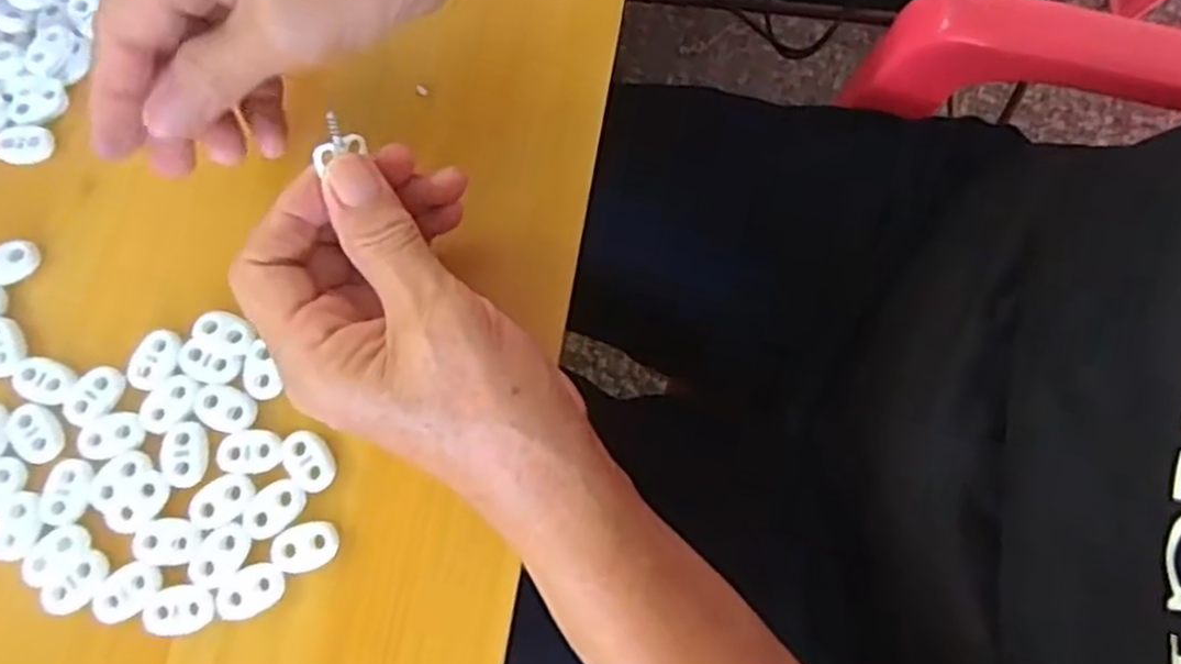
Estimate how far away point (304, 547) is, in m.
0.281
